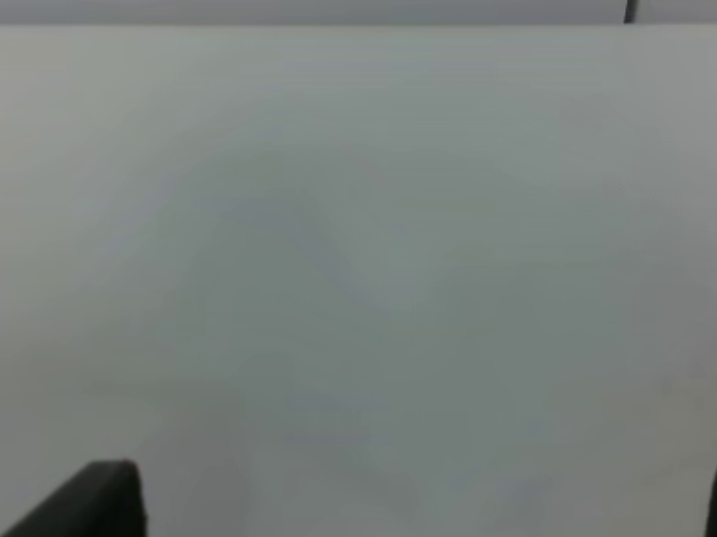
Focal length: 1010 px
### Work out which of the surface at (133,303) and the surface at (65,496) is closer to the camera.
The surface at (65,496) is closer.

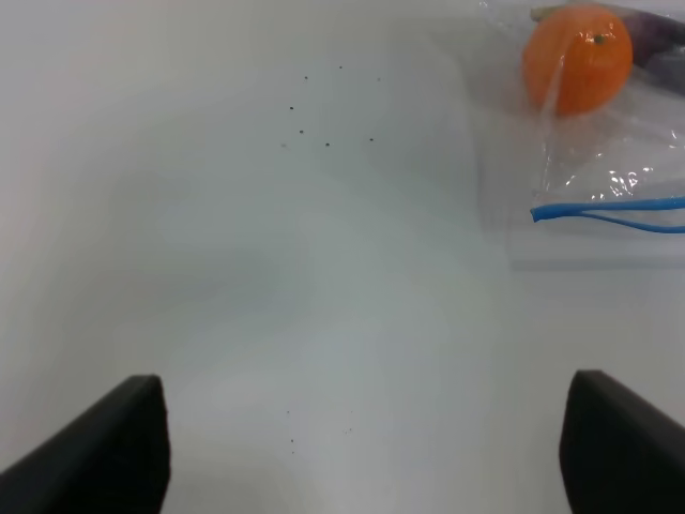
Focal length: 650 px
### Work out which of the surface at (298,170) and the surface at (325,317) is closer to the camera.
The surface at (325,317) is closer.

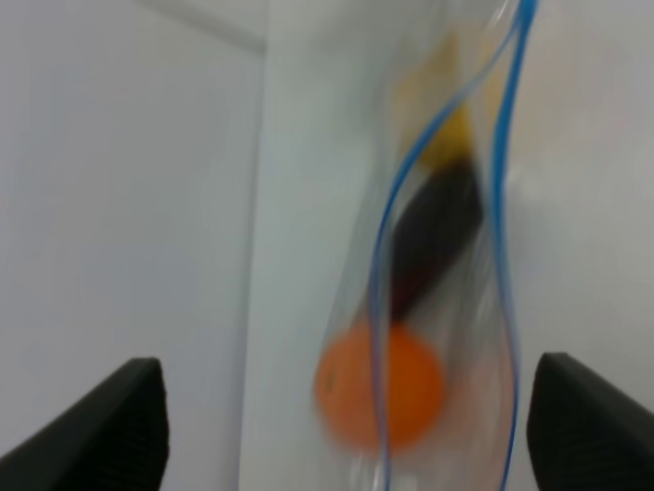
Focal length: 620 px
### Work out which of the surface at (21,129) and the surface at (519,241) is closer to the camera.
The surface at (519,241) is closer.

